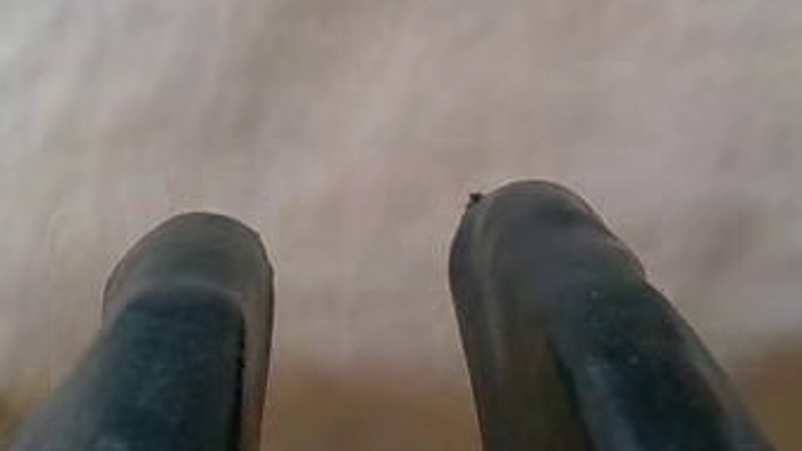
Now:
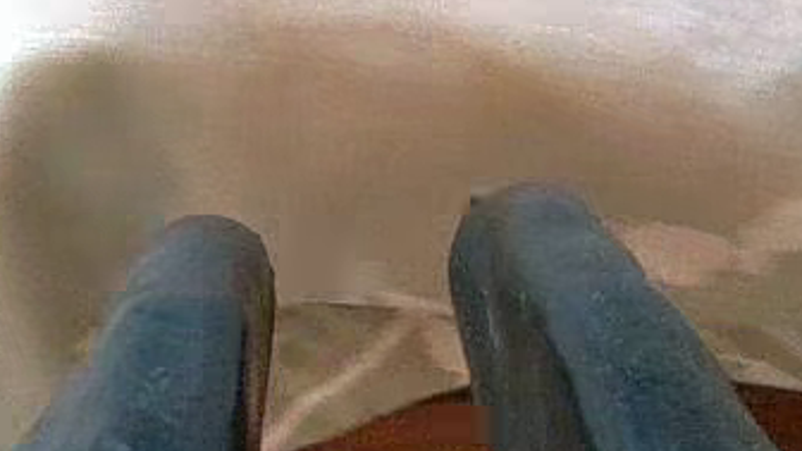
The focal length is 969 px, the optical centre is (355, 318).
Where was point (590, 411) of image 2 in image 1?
on the gripper
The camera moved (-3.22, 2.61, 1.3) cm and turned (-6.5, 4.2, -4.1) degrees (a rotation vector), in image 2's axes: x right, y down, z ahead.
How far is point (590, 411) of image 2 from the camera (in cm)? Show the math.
Same point in image 1: it moves with the camera, so can't triangulate
Depth ≈ 6.3 cm
